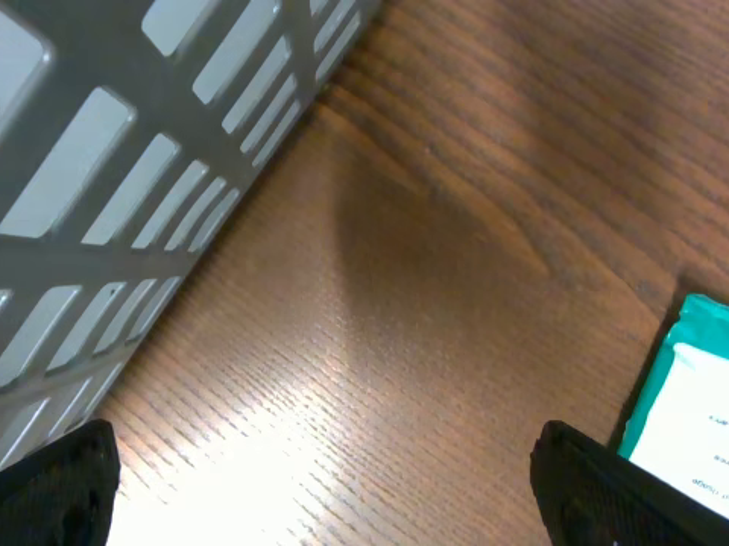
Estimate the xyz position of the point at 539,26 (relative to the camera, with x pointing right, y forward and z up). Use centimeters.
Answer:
(7.4, 21.7, 10.6)

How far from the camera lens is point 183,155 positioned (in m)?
0.128

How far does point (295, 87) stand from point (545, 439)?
0.444 feet

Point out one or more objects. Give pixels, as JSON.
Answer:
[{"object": "grey basket", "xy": [61, 197]}]

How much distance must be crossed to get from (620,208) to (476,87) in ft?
0.257

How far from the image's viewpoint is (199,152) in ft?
0.442

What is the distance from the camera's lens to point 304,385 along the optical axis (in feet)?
0.689

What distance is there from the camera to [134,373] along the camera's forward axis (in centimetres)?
21.3

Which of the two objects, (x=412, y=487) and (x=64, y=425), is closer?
(x=64, y=425)

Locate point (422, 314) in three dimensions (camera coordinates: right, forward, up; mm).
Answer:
(24, 210, -18)

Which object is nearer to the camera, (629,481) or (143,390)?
(629,481)

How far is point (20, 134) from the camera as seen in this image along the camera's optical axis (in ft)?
0.250

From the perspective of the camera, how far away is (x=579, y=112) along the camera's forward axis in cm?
21.4

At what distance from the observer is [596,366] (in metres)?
0.207

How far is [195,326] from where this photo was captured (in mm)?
213

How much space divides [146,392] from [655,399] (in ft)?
0.684

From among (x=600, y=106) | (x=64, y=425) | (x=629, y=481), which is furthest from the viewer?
(x=600, y=106)

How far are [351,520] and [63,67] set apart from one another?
7.64 inches
